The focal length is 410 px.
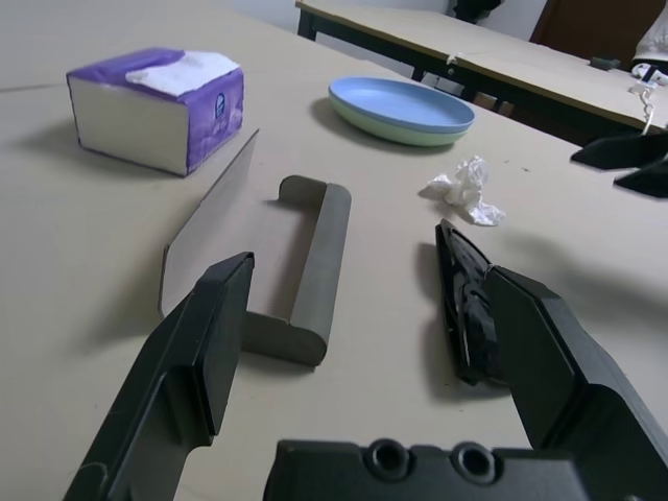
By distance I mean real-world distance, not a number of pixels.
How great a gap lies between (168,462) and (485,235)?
35.0cm

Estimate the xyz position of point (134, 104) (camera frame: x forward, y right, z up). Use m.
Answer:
(0.307, -0.150, 0.112)

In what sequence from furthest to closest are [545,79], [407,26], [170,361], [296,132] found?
[407,26] → [545,79] → [296,132] → [170,361]

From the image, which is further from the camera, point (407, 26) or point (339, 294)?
point (407, 26)

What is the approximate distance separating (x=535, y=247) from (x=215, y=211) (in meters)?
0.291

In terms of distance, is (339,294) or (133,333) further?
(339,294)

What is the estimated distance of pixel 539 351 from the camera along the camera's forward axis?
9.4 cm

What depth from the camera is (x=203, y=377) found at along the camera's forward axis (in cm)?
8.1

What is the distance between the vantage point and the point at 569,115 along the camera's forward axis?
109.0 cm

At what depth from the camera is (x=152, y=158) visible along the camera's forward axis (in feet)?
1.092

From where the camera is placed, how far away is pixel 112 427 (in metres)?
0.066

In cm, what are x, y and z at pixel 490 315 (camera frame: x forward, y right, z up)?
(26.2, 10.1, -4.0)

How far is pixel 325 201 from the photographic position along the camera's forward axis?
1.007 feet

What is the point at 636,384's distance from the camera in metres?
0.267

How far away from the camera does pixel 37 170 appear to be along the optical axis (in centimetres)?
30.3

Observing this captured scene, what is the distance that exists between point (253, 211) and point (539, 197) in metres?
0.339

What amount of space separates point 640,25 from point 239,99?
2.658 m

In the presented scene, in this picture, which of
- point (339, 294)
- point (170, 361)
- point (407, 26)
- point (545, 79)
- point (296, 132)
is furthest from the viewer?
point (407, 26)

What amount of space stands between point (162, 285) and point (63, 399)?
0.064 meters

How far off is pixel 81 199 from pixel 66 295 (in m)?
0.096

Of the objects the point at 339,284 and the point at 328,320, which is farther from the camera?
the point at 339,284

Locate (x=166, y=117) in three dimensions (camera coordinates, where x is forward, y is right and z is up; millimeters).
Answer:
(311, -127, 104)

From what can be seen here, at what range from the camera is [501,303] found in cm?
11.5
